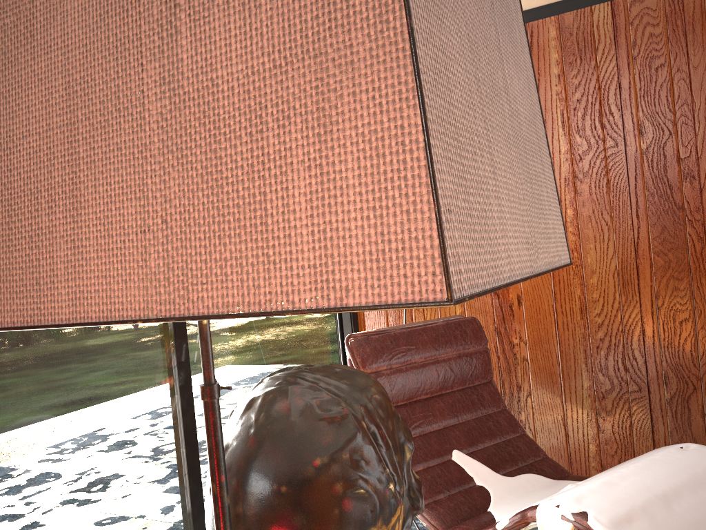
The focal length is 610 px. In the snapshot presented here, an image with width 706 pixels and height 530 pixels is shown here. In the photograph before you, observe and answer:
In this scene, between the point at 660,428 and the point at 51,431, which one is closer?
the point at 51,431

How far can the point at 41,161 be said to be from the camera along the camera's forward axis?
13.7 inches

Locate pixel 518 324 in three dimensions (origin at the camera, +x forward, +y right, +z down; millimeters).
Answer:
(2442, 662, 235)

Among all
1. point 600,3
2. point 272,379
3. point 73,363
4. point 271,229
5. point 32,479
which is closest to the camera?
point 271,229

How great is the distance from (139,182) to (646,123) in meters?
2.27

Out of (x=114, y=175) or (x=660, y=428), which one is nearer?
(x=114, y=175)

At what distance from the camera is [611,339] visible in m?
2.29

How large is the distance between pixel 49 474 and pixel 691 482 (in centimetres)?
147

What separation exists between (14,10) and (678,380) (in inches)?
92.6

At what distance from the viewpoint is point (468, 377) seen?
6.92 feet

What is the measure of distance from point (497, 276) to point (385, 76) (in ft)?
0.37

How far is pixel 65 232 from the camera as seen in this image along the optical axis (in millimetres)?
335

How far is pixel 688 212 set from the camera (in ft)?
7.05

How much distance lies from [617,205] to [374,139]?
2.23 metres

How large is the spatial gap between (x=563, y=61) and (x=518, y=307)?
96cm

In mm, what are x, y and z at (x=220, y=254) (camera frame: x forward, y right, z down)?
(284, -61, -5)

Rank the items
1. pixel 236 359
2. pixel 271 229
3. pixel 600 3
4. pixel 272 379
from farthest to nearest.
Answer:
pixel 600 3 > pixel 236 359 > pixel 272 379 > pixel 271 229

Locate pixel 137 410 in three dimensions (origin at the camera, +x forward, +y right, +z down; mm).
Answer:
(1641, -578, 391)

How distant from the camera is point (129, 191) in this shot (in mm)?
314

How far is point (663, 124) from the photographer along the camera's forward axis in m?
2.17

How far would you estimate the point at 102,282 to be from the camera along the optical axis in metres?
0.32

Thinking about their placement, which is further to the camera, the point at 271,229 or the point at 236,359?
the point at 236,359

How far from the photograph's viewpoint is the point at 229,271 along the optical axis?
28cm
